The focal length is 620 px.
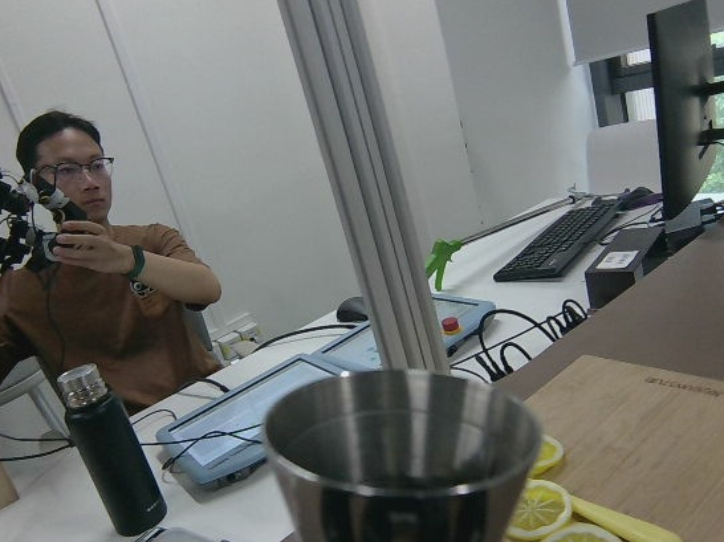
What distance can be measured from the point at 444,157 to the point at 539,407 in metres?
2.06

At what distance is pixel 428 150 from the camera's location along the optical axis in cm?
261.7

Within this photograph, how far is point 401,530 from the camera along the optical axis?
0.12 meters

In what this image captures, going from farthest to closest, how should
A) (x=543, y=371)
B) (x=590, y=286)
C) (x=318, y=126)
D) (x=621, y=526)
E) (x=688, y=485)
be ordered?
(x=590, y=286) → (x=543, y=371) → (x=318, y=126) → (x=688, y=485) → (x=621, y=526)

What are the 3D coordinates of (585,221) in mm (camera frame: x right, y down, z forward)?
(526, -115, 1477)

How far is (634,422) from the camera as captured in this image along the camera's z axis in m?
0.55

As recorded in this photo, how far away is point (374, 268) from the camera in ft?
1.84

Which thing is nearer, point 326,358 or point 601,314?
point 601,314

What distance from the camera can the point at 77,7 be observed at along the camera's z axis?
7.208 feet

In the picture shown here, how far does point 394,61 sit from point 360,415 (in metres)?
2.56

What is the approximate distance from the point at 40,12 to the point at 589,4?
2.22 metres

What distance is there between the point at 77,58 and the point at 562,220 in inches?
69.71

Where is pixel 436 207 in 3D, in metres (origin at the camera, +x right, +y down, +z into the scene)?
(0.325, -0.276, 2.701)

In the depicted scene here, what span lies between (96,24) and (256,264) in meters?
1.11

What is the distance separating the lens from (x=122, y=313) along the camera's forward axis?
1432mm

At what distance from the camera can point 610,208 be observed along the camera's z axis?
1520mm

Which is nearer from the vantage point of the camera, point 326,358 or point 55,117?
point 326,358

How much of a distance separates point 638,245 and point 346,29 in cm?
79.9

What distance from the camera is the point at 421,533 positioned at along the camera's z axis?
0.12 m

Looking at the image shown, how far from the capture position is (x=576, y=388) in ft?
2.06

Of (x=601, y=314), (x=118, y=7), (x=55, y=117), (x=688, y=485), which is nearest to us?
(x=688, y=485)

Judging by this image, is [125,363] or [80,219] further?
[125,363]

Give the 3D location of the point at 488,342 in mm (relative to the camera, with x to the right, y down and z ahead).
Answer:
(213, 121, 1043)
